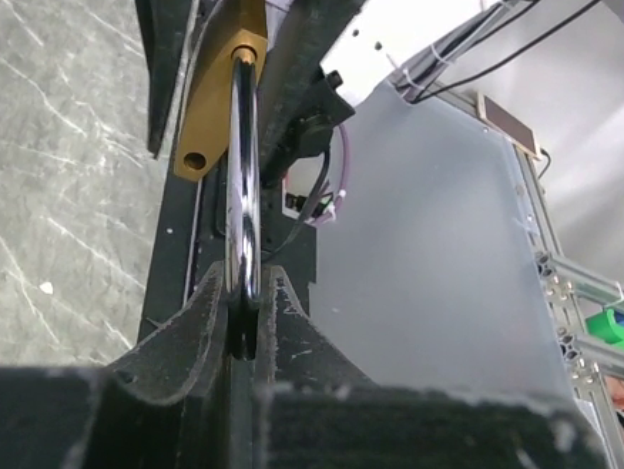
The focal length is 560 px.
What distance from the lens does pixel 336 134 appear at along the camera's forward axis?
26.71 inches

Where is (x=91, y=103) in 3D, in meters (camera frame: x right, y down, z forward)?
(-0.202, -0.120, 0.493)

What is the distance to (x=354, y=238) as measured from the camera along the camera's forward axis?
0.60 m

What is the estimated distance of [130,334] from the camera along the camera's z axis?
0.41 meters

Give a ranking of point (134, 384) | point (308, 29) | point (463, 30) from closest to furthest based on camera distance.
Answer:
1. point (134, 384)
2. point (308, 29)
3. point (463, 30)

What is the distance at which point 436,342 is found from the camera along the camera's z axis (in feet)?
1.97

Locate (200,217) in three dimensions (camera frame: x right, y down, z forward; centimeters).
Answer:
(-10.2, -1.6, 50.5)

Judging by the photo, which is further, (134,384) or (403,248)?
(403,248)

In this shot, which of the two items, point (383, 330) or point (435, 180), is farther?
point (435, 180)

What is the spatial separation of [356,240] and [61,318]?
31.6 centimetres

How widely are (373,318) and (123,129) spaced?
30.3cm

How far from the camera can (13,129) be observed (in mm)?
436

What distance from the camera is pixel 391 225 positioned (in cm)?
65.2

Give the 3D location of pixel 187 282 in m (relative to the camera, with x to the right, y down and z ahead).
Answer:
(-0.105, 0.040, 0.467)

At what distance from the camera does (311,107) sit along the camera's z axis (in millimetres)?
455

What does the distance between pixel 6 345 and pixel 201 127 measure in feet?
0.89

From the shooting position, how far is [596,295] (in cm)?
83.3

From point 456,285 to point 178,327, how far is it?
0.60 meters

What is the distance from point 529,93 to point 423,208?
0.44m

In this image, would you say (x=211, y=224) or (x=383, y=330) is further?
(x=383, y=330)

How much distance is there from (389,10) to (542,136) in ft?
2.51

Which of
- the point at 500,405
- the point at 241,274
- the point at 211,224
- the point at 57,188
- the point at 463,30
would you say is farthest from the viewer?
the point at 463,30

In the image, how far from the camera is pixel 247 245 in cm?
12.2
